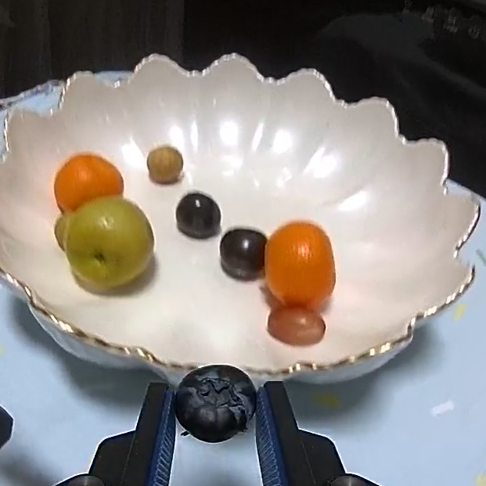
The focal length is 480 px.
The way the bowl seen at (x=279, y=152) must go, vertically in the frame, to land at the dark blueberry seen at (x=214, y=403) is down.
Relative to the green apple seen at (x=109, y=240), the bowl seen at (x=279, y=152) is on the right in the image.
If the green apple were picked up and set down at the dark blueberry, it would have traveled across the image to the right.
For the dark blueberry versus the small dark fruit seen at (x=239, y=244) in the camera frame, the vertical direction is down.
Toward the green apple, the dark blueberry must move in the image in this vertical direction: up.
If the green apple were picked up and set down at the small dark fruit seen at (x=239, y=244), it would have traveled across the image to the right.
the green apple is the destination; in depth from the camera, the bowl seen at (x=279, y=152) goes closer
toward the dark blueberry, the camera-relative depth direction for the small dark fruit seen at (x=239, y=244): closer
